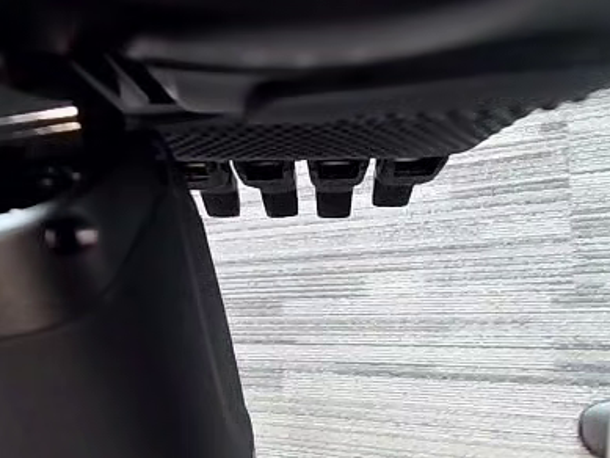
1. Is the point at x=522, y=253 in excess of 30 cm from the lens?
yes
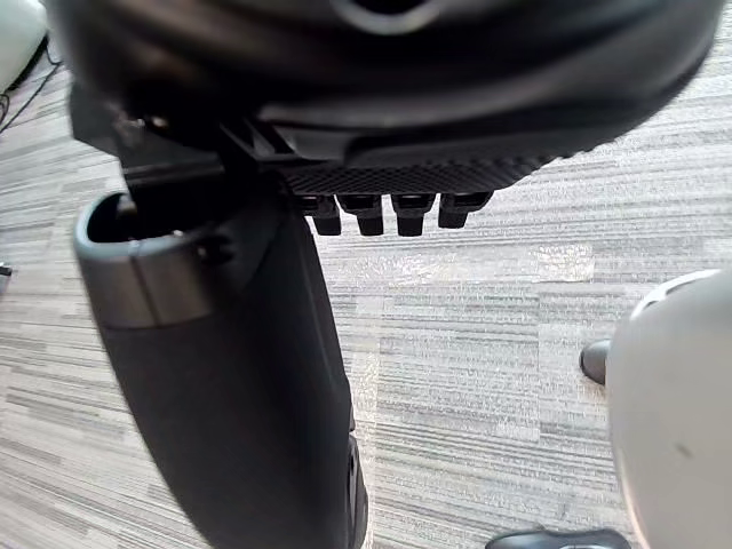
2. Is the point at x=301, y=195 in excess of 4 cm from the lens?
yes
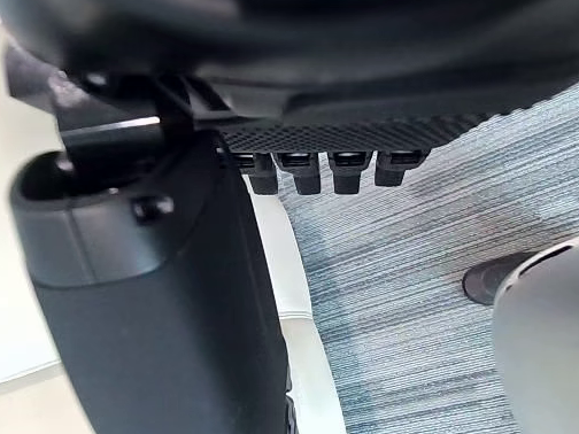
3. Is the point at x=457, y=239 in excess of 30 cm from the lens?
yes
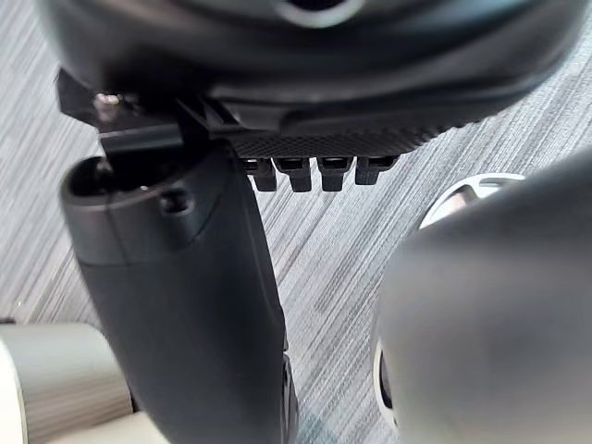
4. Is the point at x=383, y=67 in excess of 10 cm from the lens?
no
